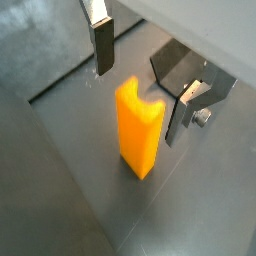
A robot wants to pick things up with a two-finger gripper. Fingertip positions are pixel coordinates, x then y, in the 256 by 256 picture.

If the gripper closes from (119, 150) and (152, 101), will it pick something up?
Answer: Yes

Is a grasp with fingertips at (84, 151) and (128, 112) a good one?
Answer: No

